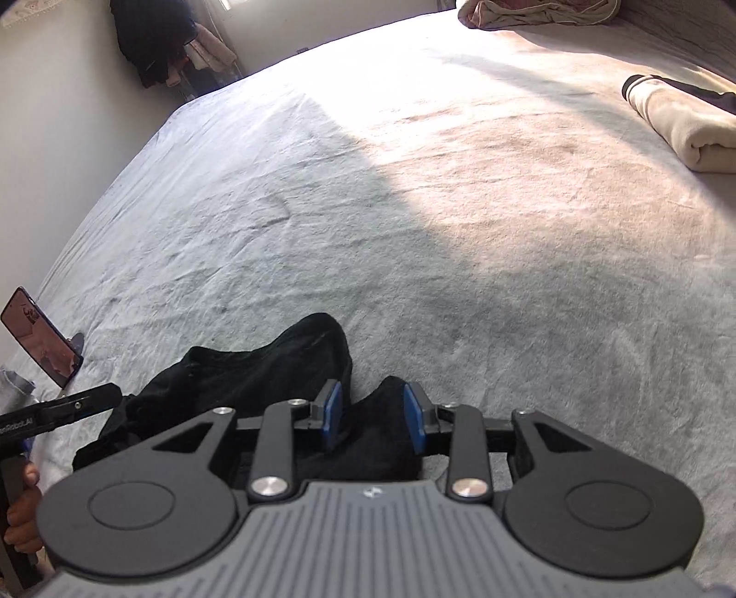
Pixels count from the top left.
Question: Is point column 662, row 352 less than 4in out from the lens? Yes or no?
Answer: No.

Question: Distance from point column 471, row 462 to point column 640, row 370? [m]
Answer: 0.163m.

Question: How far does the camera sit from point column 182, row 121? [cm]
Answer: 116.9cm.

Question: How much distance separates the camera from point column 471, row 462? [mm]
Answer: 67mm.

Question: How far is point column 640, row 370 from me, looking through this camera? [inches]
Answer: 6.0in.

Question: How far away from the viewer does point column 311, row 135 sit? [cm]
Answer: 48.8cm.

